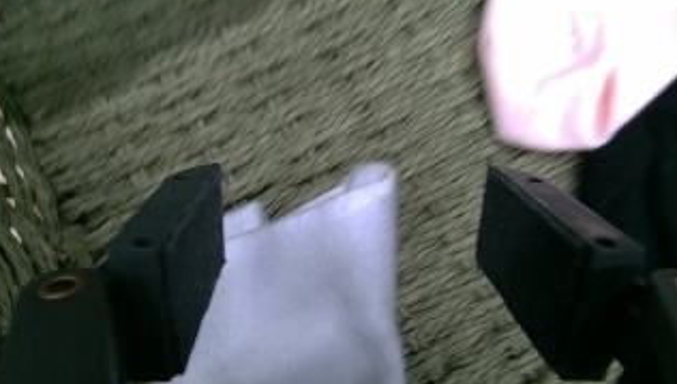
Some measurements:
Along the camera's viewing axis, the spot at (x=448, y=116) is 15.6 centimeters out.
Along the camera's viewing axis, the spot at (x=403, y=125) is 15.6 centimeters out.
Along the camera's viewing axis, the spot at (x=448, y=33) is 15.6 centimeters out.
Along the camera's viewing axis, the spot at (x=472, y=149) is 15.5 centimeters out.
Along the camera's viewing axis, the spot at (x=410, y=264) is 15.4 centimeters out.
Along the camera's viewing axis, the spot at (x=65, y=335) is 6.0 centimeters out.
